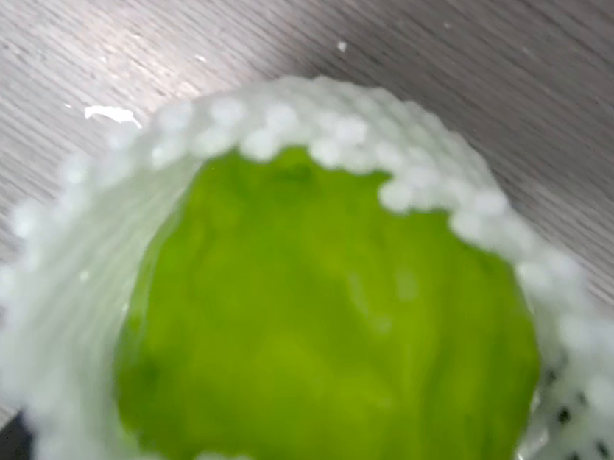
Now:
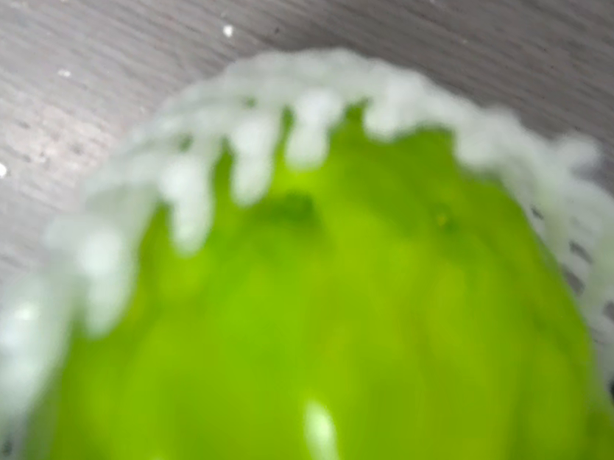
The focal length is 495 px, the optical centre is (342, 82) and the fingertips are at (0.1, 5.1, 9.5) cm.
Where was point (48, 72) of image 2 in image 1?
[186, 55]
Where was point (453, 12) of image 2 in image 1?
[543, 63]
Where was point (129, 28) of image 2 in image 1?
[259, 30]
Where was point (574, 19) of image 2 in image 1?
out of view
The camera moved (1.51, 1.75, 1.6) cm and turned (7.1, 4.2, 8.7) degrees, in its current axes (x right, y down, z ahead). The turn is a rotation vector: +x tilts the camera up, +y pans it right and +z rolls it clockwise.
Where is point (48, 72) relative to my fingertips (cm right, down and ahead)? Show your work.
Match in image 1: (186, 55)
Lens distortion: small
Corrected for the turn = (186, 55) rotated by (-7.1, -4.2, -8.7) degrees = (147, 144)
Parallax in x = 147 − 48 = 99 px
Pixels from centre = 147 − 342 = -195 px
Depth = (focal length × move right − pixels from centre × move ahead) / parallax = (495 × 1.51 − (-195) × 1.6) / 99 = (747.45 − (-312)) / 99 = 1059.45 / 99 = 10.7 cm
Right of the camera = (x − centre x) × depth / focal length = (48 − 342) × 10.7 / 495 = -6.4 cm
Down from the camera = (y − centre y) × depth / focal length = (72 − 82) × 10.7 / 495 = -0.2 cm
From the fingertips = (right, down, depth) − fingertips = (-6.4, -0.2, 10.7) − (0.1, 5.1, 9.5) = (-6.5, -5.3, 1.2) cm
Between the fingers? no
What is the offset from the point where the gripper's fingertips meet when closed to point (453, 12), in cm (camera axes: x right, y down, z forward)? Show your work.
Match in image 1: (543, 63)
Lens distortion: small
Corrected for the turn = (543, 63) rotated by (-7.1, -4.2, -8.7) degrees = (501, 97)
Parallax in y = 97 − 12 = 85 px
Pixels from centre = 97 − 82 = 15 px
Depth = (focal length × move down − pixels from centre × move ahead) / parallax = (495 × 1.75 − 15 × 1.6) / 85 = (866.25 − 24) / 85 = 842.25 / 85 = 9.9 cm
Right of the camera = (x − centre x) × depth / focal length = (453 − 342) × 9.9 / 495 = 2.2 cm
Down from the camera = (y − centre y) × depth / focal length = (12 − 82) × 9.9 / 495 = -1.4 cm
From the fingertips = (right, down, depth) − fingertips = (2.2, -1.4, 9.9) − (0.1, 5.1, 9.5) = (2.1, -6.5, 0.4) cm
Between the fingers? no
